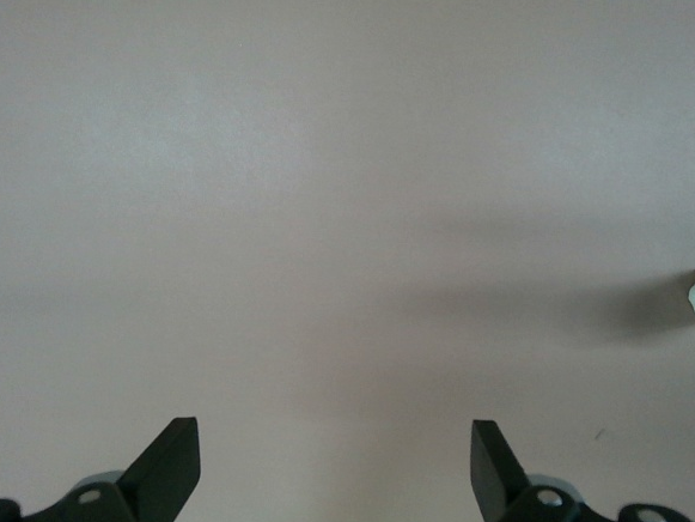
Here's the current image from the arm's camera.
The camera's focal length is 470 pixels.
So how far away from us is the spot at pixel [19, 381] in this picture? (Unit: inches)
24.0
What is the distance between the camera and the spot at pixel [615, 410]? (Unit: inches)
24.2
How long would a straight line from the spot at pixel [89, 169] to the spot at pixel [671, 426] be? (Unit: inches)
32.8
